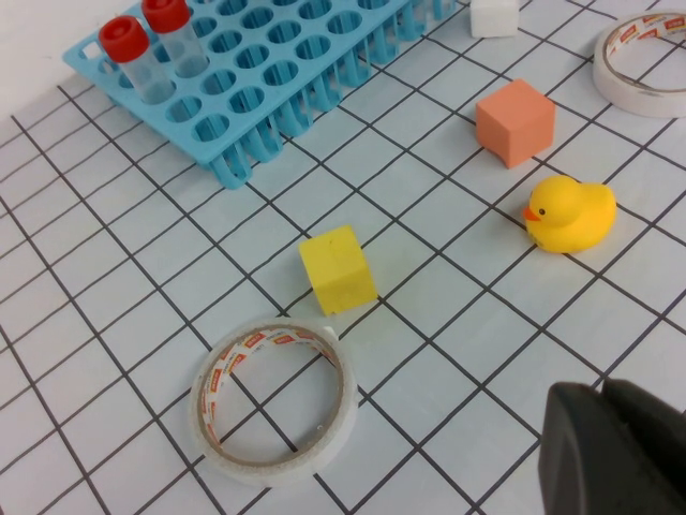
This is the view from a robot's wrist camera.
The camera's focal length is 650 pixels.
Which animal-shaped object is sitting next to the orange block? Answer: A yellow toy duck
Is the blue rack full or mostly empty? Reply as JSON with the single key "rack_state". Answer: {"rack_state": "mostly empty"}
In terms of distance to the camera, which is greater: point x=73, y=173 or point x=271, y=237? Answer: point x=73, y=173
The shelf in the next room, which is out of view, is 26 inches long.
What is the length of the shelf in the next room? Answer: The shelf in the next room is 26 inches long.
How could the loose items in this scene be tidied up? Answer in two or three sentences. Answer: The two rolls of tape could be stacked together on one side. The coloured blocks could then be lined up in a row, leaving the rest of the grid-lined surface clear.
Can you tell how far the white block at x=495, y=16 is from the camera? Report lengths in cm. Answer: 50.5
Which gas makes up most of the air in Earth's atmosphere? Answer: Nitrogen makes up most of the air in Earth's atmosphere.
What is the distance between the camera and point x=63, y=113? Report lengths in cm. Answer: 56.9
